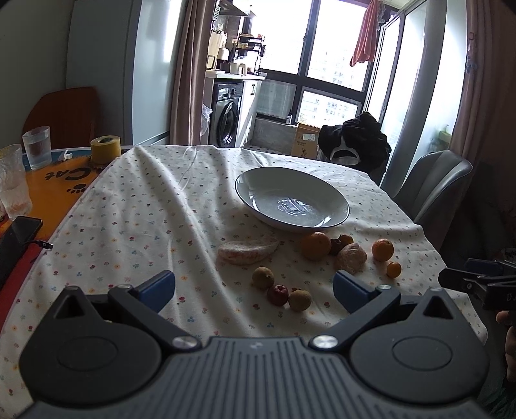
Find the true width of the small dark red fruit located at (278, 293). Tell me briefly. That'd be about 2.5cm.
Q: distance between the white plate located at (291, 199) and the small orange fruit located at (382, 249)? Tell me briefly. ~19.6cm
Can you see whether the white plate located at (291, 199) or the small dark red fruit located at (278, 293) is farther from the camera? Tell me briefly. The white plate is farther.
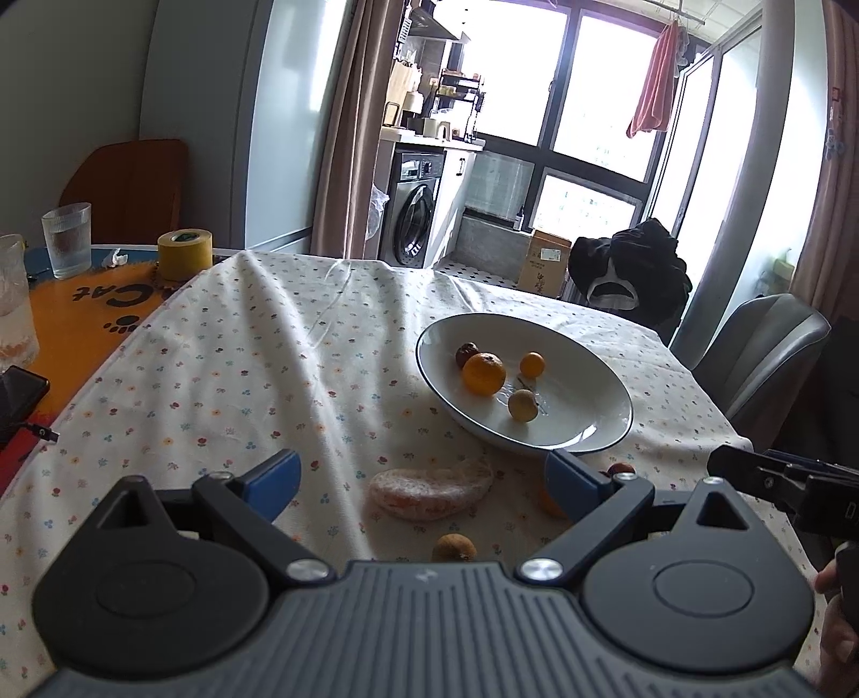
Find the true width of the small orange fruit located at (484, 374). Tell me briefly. That'd be about 3.8cm.
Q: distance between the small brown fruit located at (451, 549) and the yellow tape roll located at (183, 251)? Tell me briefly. ~46.6cm
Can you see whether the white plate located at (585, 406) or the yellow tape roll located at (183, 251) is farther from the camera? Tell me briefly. The yellow tape roll is farther.
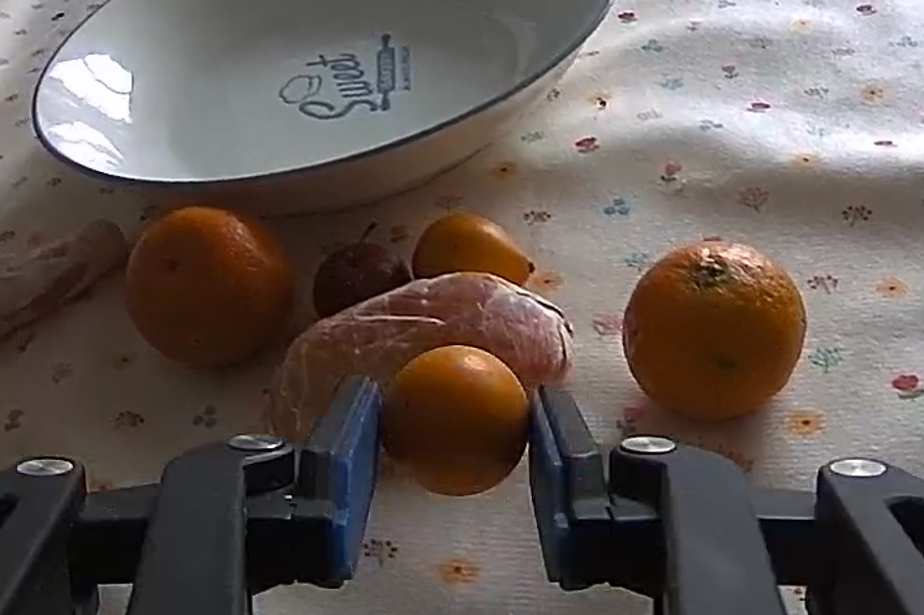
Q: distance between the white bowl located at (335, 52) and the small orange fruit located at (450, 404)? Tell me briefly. ~24.6cm
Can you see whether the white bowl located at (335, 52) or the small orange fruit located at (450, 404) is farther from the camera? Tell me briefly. The white bowl is farther.
